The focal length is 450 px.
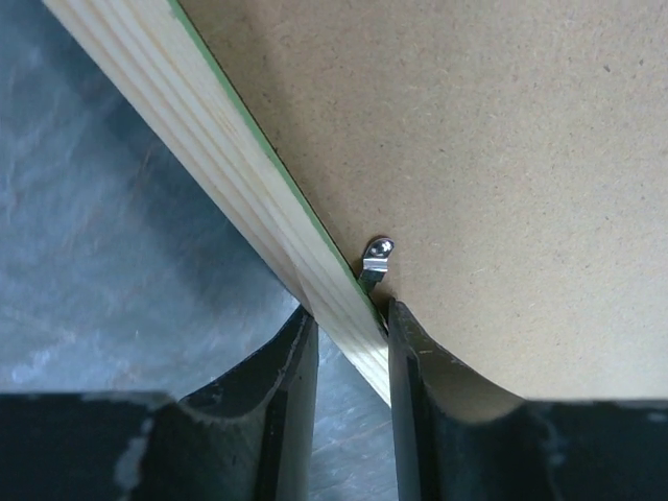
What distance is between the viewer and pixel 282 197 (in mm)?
113

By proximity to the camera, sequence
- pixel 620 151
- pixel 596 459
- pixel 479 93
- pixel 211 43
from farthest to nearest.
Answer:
pixel 620 151 > pixel 479 93 > pixel 211 43 > pixel 596 459

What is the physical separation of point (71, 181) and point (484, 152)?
10.5cm

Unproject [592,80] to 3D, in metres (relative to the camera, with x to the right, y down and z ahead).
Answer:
(0.070, -0.046, 0.118)

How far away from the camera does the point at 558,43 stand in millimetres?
108

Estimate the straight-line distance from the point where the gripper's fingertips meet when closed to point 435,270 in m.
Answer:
0.032

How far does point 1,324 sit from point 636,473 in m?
0.150

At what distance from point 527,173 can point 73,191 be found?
0.123 metres

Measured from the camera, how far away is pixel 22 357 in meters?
0.140

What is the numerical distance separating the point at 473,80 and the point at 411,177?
0.099 feet

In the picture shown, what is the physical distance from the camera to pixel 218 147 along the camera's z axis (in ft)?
0.331

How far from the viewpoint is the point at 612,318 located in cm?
20.1

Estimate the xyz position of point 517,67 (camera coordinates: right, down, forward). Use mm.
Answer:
(46, -46, 110)

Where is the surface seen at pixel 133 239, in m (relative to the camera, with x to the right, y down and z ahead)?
(-0.052, -0.003, 0.120)

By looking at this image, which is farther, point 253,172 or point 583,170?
point 583,170

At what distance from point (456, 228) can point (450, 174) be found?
21 millimetres

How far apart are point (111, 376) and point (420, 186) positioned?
0.119 m

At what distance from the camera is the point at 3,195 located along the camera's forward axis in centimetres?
10.5

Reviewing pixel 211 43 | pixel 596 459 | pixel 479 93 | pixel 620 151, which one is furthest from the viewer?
pixel 620 151

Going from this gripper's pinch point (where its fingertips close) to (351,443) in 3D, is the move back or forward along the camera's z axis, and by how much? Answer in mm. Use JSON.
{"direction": "forward", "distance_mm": 88}

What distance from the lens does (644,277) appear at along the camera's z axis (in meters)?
0.185

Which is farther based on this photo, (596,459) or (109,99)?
(109,99)

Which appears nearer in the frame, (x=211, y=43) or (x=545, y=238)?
(x=211, y=43)

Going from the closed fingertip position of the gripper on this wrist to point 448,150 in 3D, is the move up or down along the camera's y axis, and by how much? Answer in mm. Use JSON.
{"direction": "up", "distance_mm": 47}

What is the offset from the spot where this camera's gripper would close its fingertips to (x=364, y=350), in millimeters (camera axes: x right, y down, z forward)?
(4, 16, 10)

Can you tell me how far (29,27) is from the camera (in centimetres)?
8.5

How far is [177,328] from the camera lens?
0.147 m
